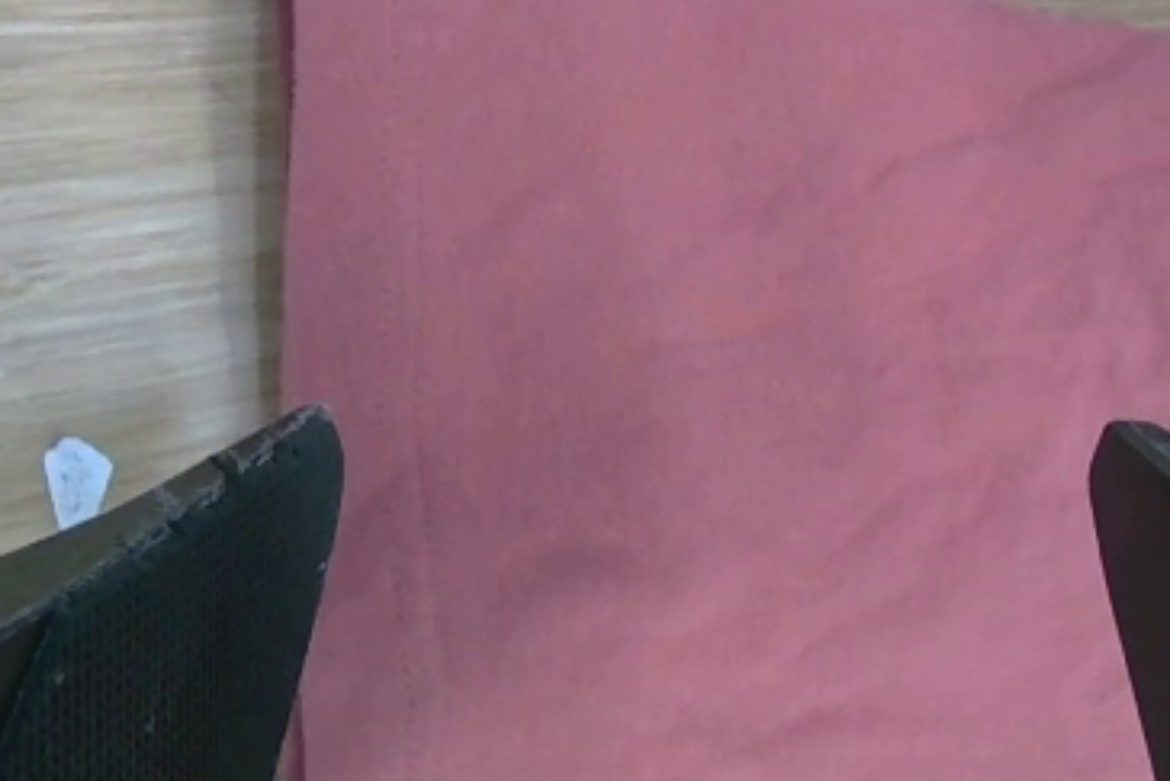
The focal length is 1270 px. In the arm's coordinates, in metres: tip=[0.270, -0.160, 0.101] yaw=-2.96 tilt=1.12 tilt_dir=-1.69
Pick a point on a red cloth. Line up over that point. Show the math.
Red cloth: pixel (734, 297)
Spot straight below the gripper: (472, 460)
Offset right in the picture ≈ 0.055 m
Offset up in the picture ≈ 0.034 m
Picture right, in the arm's axes = (cos(yaw), sin(yaw)) = (cos(-2.96), sin(-2.96)) = (-0.984, -0.181)
Picture up, in the arm's axes = (-sin(yaw), cos(yaw)) = (0.181, -0.984)
Move = offset right × picture right + offset up × picture up = 0.055 × (-0.984, -0.181) + 0.034 × (0.181, -0.984) = (-0.048, -0.043) m
Target = tip + move = (0.270, -0.160) + (-0.048, -0.043) = (0.222, -0.203) m
Length of the move = √((-0.048)² + (-0.043)²) = 0.064 m
Lined up before the move (within 0.02 m)? 0.064 ≥ 0.02, so no
